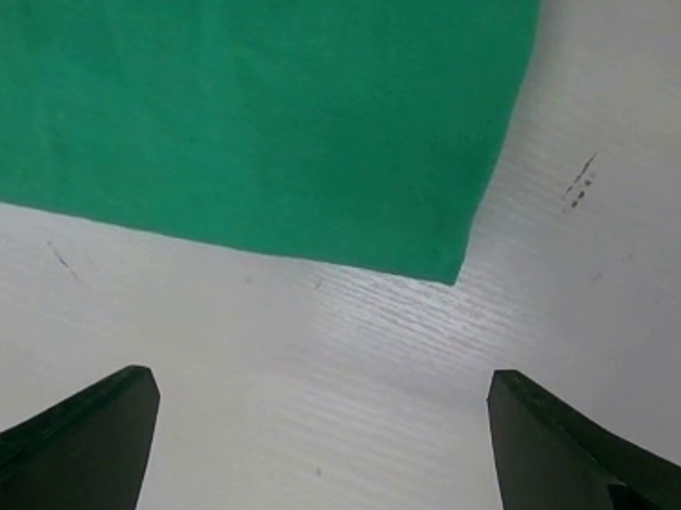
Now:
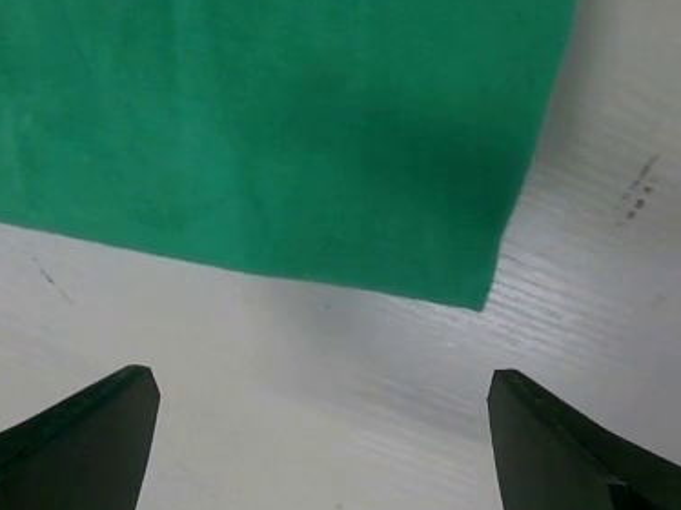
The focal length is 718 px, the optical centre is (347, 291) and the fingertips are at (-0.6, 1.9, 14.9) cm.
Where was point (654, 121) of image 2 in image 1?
[593, 126]
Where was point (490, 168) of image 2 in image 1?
[465, 162]
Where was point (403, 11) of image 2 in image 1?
[398, 32]
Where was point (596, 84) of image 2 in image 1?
[548, 95]
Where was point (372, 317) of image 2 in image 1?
[356, 294]
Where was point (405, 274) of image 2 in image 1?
[390, 252]
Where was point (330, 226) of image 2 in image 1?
[329, 210]
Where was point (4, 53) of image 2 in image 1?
[44, 56]
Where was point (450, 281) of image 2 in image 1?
[428, 258]
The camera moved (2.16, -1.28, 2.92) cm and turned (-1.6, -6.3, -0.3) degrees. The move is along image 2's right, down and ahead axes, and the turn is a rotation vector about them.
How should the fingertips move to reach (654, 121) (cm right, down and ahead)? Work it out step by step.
In image 1: (593, 126)
Lens distortion: small
Corrected for the turn = (593, 126) rotated by (1.6, 6.3, 0.3) degrees = (688, 98)
Disparity in x = 688 - 654 = 34 px
Pixels from centre = 688 - 347 = 341 px
Depth = (focal length * move right - pixels from centre * move ahead) / disparity = (718 * 2.16 - 341 * 2.92) / 34 = (1550.88 - 995.72) / 34 = 555.16 / 34 = 16.3 cm
Right of the camera = (x - centre x) * depth / focal length = (654 - 347) * 16.3 / 718 = 7.0 cm
Down from the camera = (y - centre y) * depth / focal length = (121 - 291) * 16.3 / 718 = -3.9 cm
Offset = (right, down, depth) - fingertips = (7.0, -3.9, 16.3) - (-0.6, 1.9, 14.9) = (7.6, -5.8, 1.4) cm
Between the fingers? no
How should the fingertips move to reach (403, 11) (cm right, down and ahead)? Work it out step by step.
In image 1: (398, 32)
Lens distortion: small
Corrected for the turn = (398, 32) rotated by (1.6, 6.3, 0.3) degrees = (481, 6)
Disparity in x = 481 - 403 = 78 px
Pixels from centre = 481 - 347 = 134 px
Depth = (focal length * move right - pixels from centre * move ahead) / disparity = (718 * 2.16 - 134 * 2.92) / 78 = (1550.88 - 391.28) / 78 = 1159.6 / 78 = 14.9 cm
Right of the camera = (x - centre x) * depth / focal length = (403 - 347) * 14.9 / 718 = 1.2 cm
Down from the camera = (y - centre y) * depth / focal length = (11 - 291) * 14.9 / 718 = -5.8 cm
Offset = (right, down, depth) - fingertips = (1.2, -5.8, 14.9) - (-0.6, 1.9, 14.9) = (1.8, -7.7, 0.0) cm
Between the fingers? no
